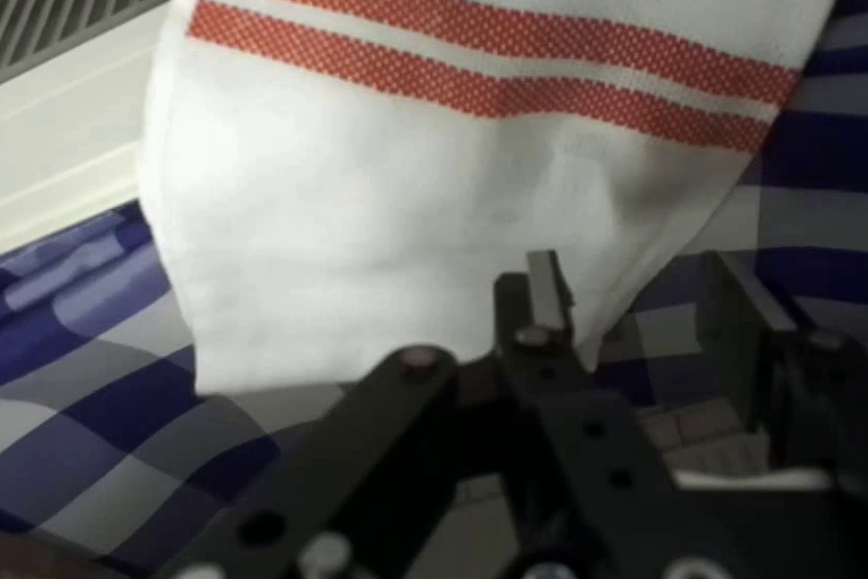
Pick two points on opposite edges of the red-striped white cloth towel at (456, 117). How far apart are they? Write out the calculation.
Actual size ≈ 15.4 cm
Edge pixels: (147, 117), (773, 117)
Size in pixels = 773 - 147 = 626 px
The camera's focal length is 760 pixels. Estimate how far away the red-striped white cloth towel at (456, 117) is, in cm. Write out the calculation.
Distance = focal length × actual size / size in pixels = 760 × 15.4 / 626 = 18.7 cm
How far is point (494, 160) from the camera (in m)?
0.191
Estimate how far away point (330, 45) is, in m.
0.183
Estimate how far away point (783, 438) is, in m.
0.124
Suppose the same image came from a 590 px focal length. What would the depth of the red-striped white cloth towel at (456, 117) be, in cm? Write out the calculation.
Distance = focal length × actual size / size in pixels = 590 × 15.4 / 626 = 14.5 cm
